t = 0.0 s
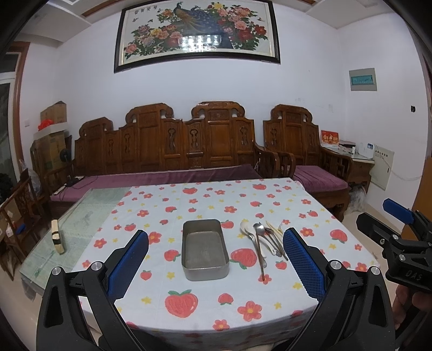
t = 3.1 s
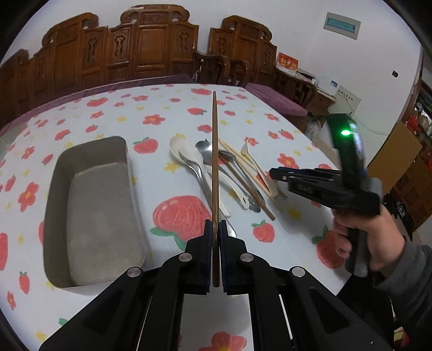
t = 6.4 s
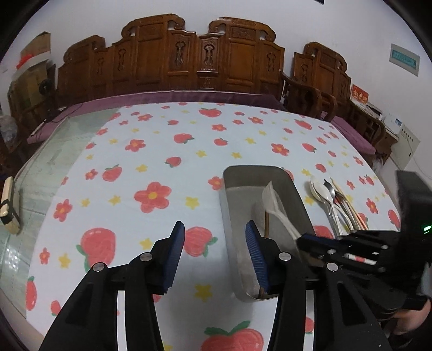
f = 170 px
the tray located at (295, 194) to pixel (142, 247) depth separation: 1.4 in
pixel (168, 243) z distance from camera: 3.7 in
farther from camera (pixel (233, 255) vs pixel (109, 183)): Pixel (109, 183)
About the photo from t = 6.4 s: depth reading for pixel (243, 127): 19.2 in
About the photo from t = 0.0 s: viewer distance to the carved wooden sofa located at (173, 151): 61.2 in
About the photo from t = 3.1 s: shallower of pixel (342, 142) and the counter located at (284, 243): Pixel (342, 142)
